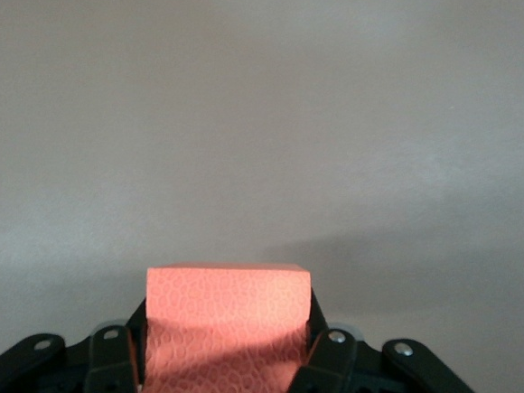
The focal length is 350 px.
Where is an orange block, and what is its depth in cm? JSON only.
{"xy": [227, 322], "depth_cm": 12.6}
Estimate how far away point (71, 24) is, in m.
0.332
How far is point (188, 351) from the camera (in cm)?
12.4
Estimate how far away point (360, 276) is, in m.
0.297
